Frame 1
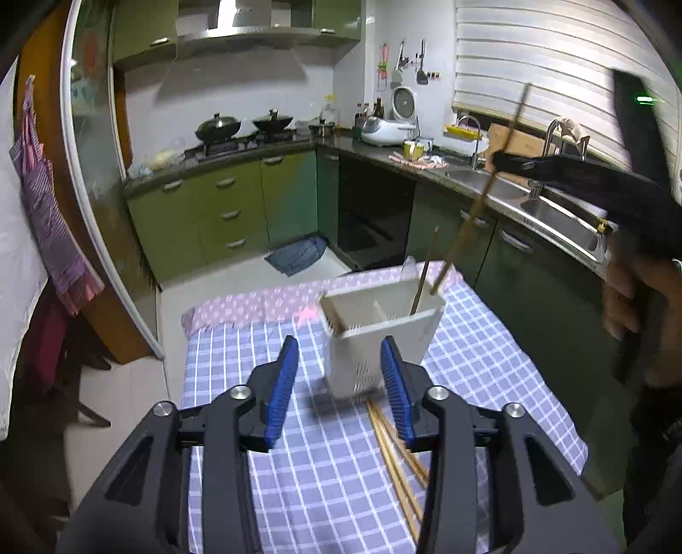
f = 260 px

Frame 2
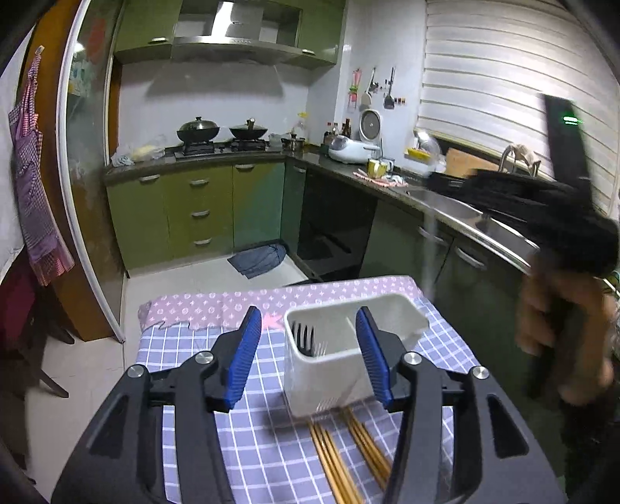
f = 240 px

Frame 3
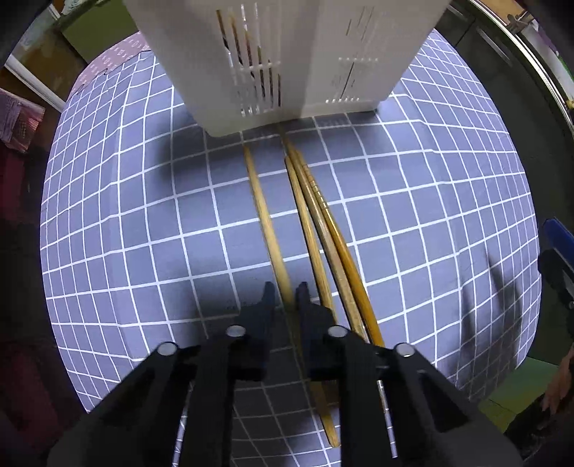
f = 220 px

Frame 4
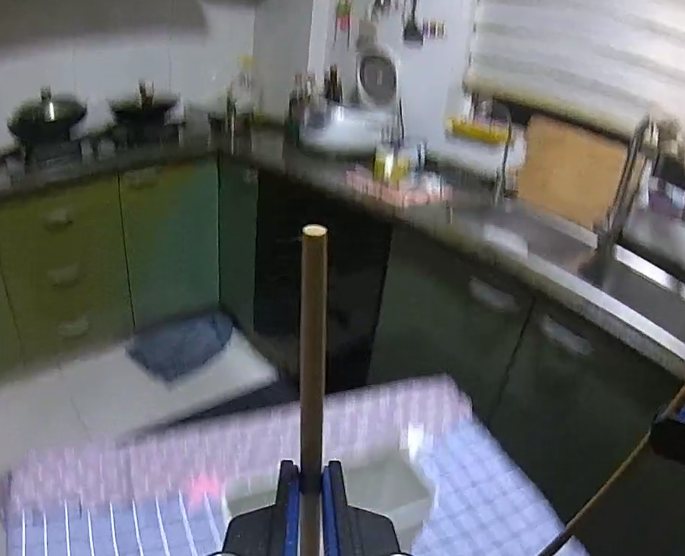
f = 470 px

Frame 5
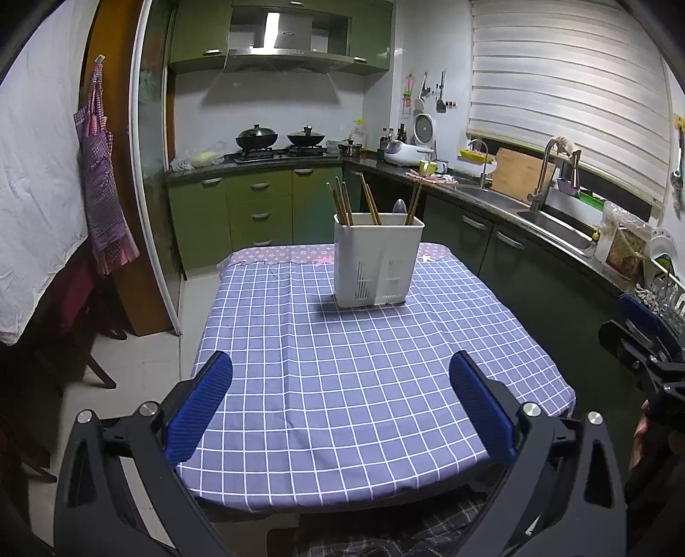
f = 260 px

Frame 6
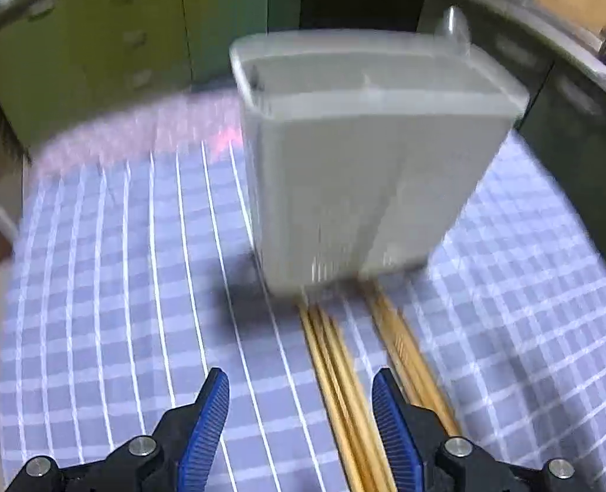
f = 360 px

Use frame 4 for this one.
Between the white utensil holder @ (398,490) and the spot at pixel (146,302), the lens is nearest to the white utensil holder @ (398,490).
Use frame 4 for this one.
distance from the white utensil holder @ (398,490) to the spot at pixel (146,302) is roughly 66.8in
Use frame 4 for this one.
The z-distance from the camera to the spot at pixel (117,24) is 66.5in.
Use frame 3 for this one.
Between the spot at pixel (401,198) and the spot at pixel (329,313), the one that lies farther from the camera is the spot at pixel (401,198).
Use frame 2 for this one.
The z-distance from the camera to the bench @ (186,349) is 13.1in.
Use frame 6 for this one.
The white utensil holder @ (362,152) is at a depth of 6.2in.
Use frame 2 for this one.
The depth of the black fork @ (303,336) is 9.4in.
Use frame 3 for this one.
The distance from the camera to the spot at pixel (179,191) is 5.4in.
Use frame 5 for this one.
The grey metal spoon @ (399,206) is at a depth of 18.1in.
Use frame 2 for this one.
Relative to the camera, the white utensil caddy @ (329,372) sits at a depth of 7.8in.
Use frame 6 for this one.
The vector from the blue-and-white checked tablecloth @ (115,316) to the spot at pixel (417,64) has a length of 10.7in.
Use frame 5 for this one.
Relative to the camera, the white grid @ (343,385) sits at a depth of 13.3in.
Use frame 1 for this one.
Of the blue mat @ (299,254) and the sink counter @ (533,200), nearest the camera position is the sink counter.
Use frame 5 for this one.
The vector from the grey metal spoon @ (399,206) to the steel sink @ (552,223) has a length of 39.8in.
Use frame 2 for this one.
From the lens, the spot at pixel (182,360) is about 12.3in away.
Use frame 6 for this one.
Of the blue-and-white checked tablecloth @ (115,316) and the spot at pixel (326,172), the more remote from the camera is the blue-and-white checked tablecloth @ (115,316).
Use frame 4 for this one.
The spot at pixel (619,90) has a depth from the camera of 46.2in.
